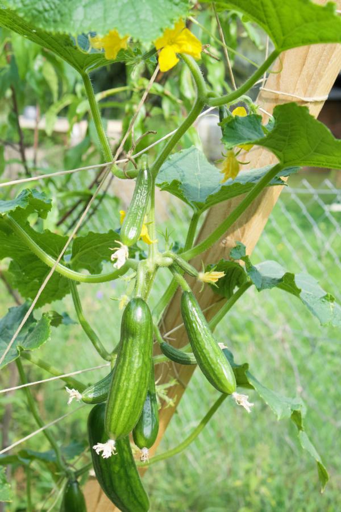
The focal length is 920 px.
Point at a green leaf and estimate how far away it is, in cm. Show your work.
Location: (206, 179)
Endpoints: (157, 177), (285, 184)
Size in pixels = sqrt((285 - 157)^2 + (184 - 177)^2) = 128 px
Actual size ≈ 11.3 cm
Distance = focal length * actual size / size in pixels = 920 * 11.3 / 128 = 81.2 cm
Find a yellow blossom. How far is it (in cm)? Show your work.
Location: (176, 45)
Endpoints: (158, 61), (191, 33)
Size in pixels = sqrt((191 - 158)^2 + (61 - 33)^2) = 43 px
Actual size ≈ 3.0 cm
Distance = focal length * actual size / size in pixels = 920 * 3.0 / 43 = 64.2 cm
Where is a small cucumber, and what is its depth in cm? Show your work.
Location: (130, 370)
Endpoints: (119, 438), (141, 298)
Size in pixels = sqrt((141 - 119)^2 + (438 - 298)^2) = 142 px
Actual size ≈ 10.0 cm
Distance = focal length * actual size / size in pixels = 920 * 10.0 / 142 = 64.8 cm
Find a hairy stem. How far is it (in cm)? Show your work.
Location: (60, 266)
Endpoints: (5, 221), (116, 279)
Size in pixels = sqrt((116 - 5)^2 + (279 - 221)^2) = 125 px
Actual size ≈ 10.3 cm
Distance = focal length * actual size / size in pixels = 920 * 10.3 / 125 = 75.8 cm
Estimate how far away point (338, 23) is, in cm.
59.7
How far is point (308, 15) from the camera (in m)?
0.604
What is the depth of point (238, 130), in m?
0.665
